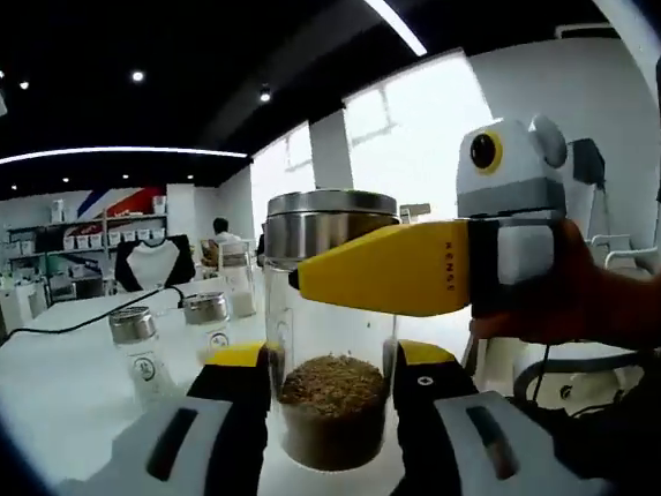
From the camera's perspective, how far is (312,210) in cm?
8.1

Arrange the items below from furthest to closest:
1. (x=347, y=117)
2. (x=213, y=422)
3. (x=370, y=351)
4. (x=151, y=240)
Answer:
(x=347, y=117)
(x=151, y=240)
(x=370, y=351)
(x=213, y=422)

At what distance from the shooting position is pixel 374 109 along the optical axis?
2.531 meters

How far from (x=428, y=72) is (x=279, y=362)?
9.682 ft

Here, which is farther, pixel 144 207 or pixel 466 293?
pixel 144 207

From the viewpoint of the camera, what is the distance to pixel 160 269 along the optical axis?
3.320 ft

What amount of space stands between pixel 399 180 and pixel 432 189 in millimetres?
382

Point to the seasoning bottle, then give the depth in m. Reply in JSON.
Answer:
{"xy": [331, 410], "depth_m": 0.080}

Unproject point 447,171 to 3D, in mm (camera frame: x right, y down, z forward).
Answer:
(1148, -745, 2104)

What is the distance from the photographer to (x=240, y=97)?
2645 millimetres

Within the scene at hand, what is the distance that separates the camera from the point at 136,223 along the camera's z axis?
12.108ft

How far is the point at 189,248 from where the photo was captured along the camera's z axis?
1.119m

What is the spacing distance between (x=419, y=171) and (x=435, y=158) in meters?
0.223

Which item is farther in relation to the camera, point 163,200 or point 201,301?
point 163,200

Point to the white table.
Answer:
(49, 386)

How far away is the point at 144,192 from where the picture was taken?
3963 mm

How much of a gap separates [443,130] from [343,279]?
2573 mm

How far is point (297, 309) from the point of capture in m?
0.084

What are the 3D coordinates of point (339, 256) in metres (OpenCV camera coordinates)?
(0.002, 0.002, 0.059)
